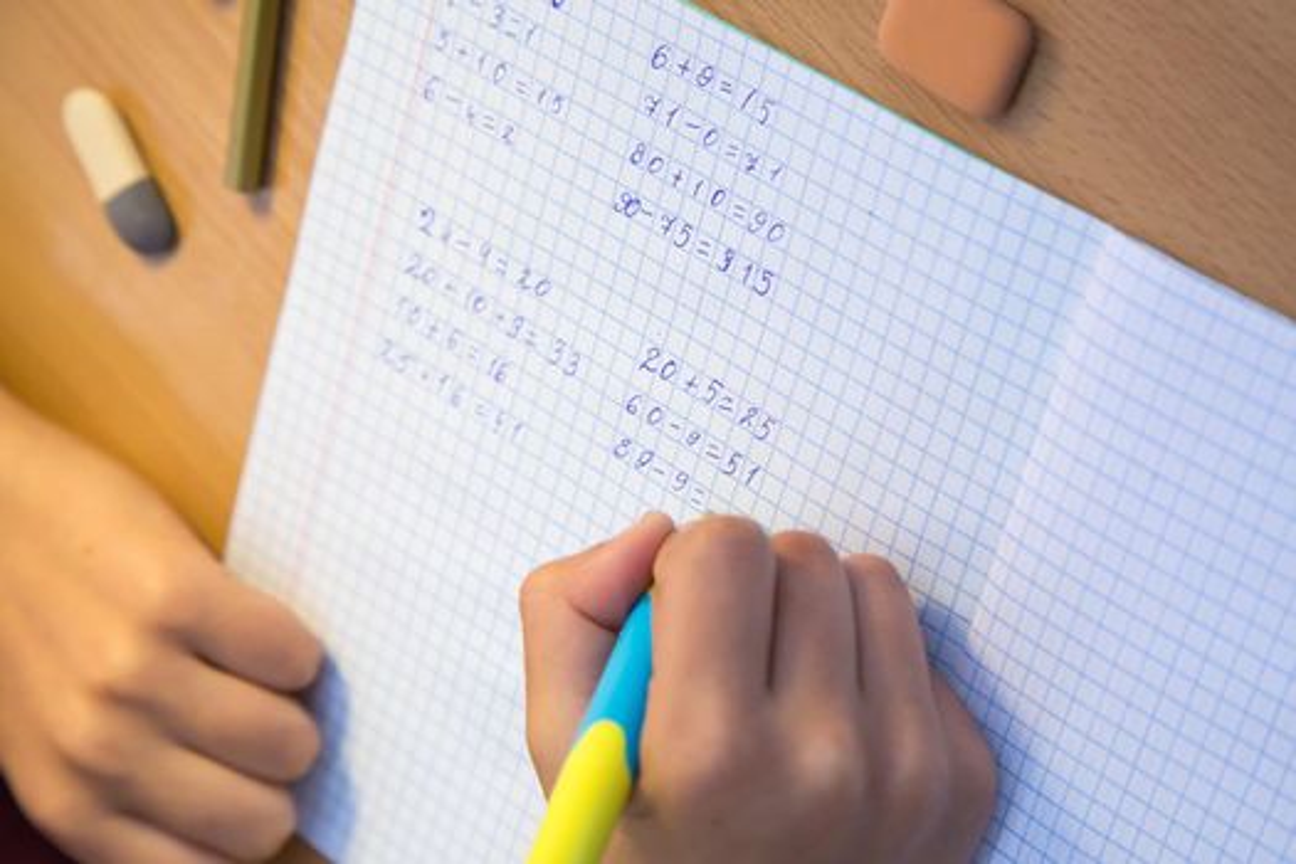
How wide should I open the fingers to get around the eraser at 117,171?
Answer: 13 millimeters
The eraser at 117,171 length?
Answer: 41 millimeters
